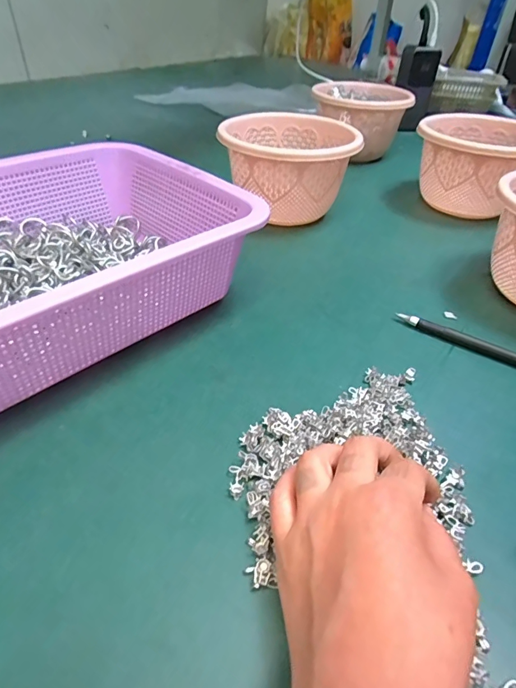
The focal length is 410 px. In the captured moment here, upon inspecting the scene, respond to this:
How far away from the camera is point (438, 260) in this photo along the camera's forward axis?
1.338ft

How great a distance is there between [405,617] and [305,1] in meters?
2.41

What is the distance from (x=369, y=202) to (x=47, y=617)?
491 millimetres

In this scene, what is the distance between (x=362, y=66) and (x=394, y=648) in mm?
1314

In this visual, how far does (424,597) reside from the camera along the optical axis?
0.13 meters

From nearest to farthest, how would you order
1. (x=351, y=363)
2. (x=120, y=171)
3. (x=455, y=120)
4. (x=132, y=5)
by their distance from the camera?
1. (x=351, y=363)
2. (x=120, y=171)
3. (x=455, y=120)
4. (x=132, y=5)

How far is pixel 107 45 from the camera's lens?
1728mm

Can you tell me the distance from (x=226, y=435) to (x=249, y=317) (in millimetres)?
117

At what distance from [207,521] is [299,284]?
0.732 ft

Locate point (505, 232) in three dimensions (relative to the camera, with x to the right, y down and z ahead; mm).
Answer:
(198, -90, 333)

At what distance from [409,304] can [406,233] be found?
13.4 centimetres

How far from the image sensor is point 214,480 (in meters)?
0.22

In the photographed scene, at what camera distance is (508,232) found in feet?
1.08

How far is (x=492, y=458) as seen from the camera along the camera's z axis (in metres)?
0.24

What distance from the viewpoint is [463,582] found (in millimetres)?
148

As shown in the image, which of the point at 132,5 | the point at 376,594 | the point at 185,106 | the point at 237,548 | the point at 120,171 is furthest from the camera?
the point at 132,5

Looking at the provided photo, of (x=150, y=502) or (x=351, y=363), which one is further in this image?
(x=351, y=363)

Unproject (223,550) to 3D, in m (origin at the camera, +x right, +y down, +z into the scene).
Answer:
(-0.016, 0.098, 0.197)

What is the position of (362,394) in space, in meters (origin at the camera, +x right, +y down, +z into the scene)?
(0.066, 0.032, 0.265)

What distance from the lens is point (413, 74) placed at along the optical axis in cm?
69.3

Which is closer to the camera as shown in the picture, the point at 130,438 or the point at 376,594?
the point at 376,594

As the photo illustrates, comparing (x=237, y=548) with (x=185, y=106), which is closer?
(x=237, y=548)

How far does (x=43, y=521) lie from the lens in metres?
0.20
